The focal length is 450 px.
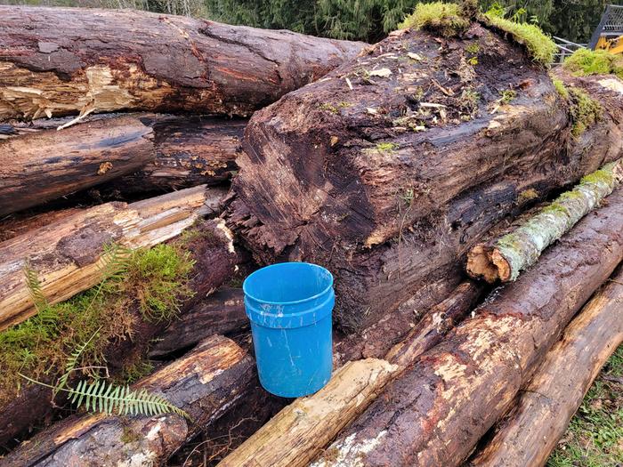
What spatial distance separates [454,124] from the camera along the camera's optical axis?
3.05m

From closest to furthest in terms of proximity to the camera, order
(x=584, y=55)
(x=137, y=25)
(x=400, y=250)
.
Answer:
1. (x=400, y=250)
2. (x=137, y=25)
3. (x=584, y=55)

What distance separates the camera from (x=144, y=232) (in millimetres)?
2895

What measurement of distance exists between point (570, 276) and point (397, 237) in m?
1.56

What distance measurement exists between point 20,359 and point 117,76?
2034mm

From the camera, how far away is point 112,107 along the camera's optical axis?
10.9 ft

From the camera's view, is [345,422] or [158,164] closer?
[345,422]

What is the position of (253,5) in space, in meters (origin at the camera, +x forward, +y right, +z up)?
(12.97, -1.70, 6.63)

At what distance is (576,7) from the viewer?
1315 cm

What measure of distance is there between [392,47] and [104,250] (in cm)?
258

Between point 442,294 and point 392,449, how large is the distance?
1.40 meters

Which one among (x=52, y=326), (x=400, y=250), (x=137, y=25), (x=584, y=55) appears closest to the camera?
(x=52, y=326)

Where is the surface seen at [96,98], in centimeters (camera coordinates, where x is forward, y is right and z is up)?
(318, -154, 97)

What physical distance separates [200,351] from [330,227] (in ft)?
3.48

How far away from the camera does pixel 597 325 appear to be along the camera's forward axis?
3.30 m

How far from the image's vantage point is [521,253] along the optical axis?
3.15m

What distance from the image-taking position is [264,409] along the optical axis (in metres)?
2.64

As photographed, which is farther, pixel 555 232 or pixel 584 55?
pixel 584 55

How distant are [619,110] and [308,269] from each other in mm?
4773

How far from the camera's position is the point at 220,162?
381 centimetres

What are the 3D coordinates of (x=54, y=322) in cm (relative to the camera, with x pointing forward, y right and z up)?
(230, -133, -46)

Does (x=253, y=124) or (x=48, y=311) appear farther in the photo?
(x=253, y=124)

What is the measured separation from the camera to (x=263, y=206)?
3059mm
